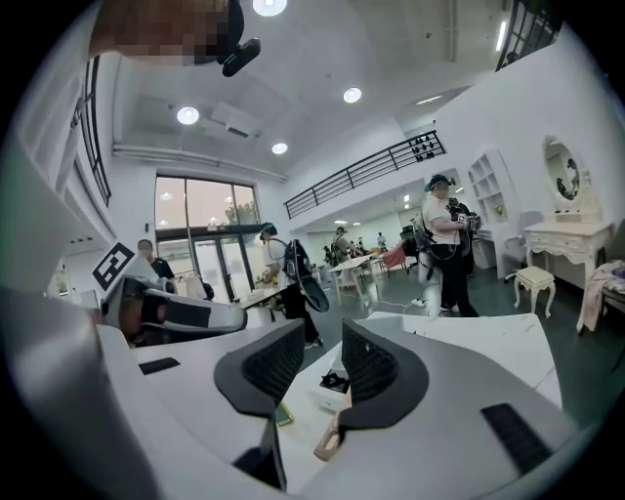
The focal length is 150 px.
point (430, 145) observed depth: 10.5 ft
point (369, 151) observed depth: 13.8 ft
point (200, 276) observed depth: 10.0 ft
